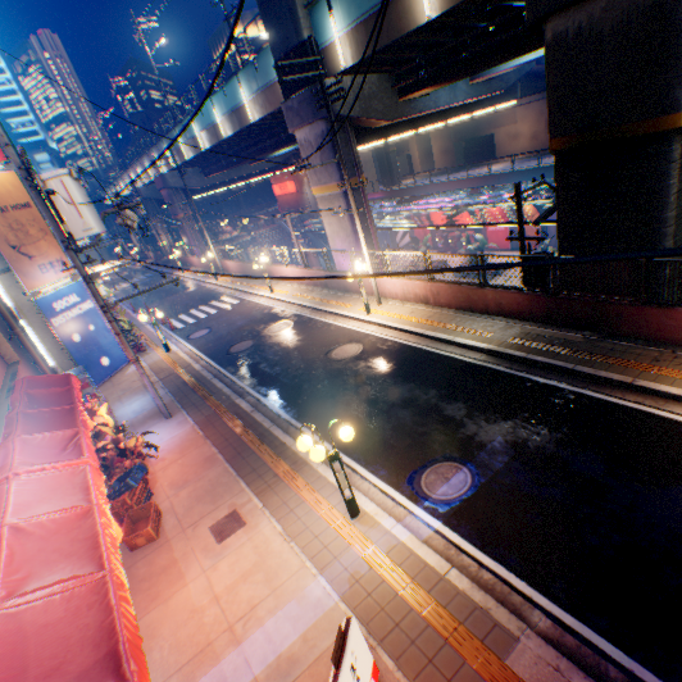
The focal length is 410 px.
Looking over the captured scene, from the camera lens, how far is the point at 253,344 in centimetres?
1938

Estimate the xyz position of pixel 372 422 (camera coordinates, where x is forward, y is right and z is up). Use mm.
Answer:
(11087, 882, -2256)

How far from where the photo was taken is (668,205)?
405 inches

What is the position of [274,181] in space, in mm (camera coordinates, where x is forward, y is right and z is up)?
(62333, -9470, 23172)

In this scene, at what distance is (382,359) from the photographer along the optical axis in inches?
561

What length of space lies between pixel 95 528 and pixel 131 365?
17990 mm

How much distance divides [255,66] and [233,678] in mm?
26612

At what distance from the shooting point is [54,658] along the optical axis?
125 inches

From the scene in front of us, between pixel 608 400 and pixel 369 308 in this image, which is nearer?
pixel 608 400

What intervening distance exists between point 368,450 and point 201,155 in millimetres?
35512

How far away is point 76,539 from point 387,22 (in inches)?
714

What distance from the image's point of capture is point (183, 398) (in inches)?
615

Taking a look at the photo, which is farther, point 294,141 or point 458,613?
point 294,141

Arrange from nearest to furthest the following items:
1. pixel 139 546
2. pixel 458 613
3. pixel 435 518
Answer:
1. pixel 458 613
2. pixel 435 518
3. pixel 139 546

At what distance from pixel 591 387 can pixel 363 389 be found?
248 inches

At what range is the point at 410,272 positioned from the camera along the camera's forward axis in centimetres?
338

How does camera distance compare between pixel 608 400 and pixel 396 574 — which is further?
pixel 608 400

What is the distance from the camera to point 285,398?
13783 mm

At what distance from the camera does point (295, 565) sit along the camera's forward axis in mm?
7406

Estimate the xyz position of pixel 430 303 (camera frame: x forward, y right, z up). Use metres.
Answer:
(16.72, 3.69, 1.50)

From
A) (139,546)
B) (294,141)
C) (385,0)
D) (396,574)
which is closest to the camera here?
(385,0)

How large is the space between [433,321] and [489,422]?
630 centimetres

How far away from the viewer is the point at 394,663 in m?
5.45
